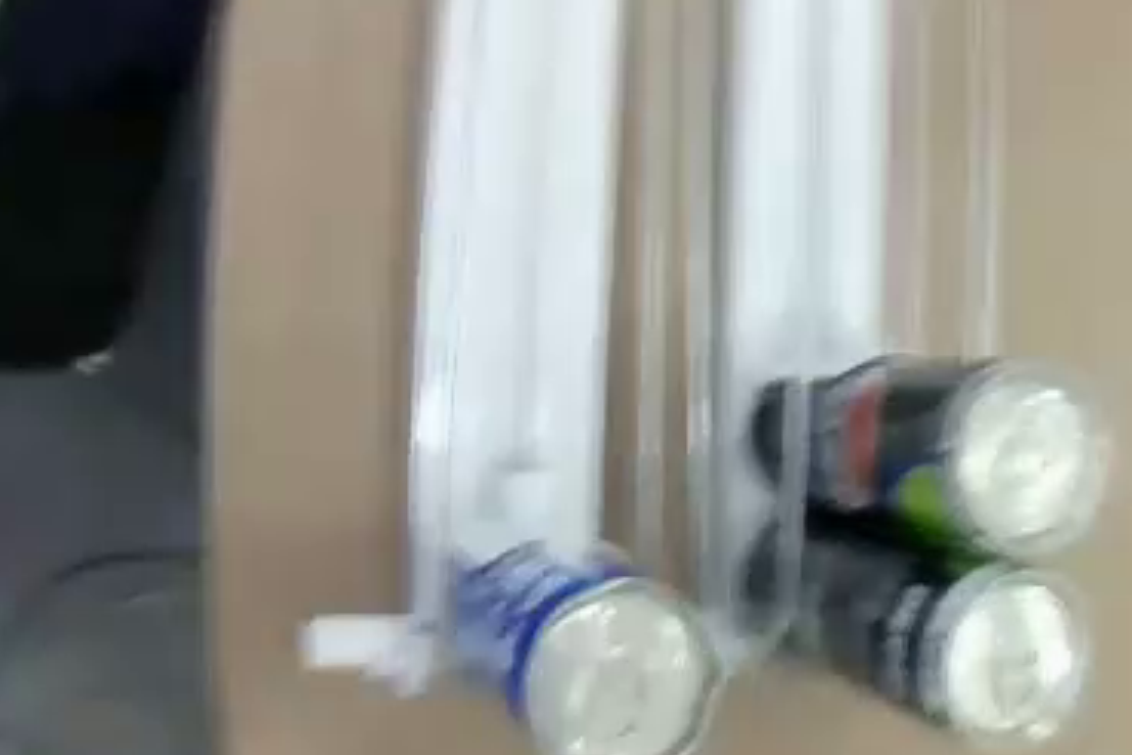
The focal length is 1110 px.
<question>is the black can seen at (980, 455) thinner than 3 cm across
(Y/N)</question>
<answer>N</answer>
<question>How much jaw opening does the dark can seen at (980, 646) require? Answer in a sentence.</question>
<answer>That'd be about 4.6 cm.</answer>
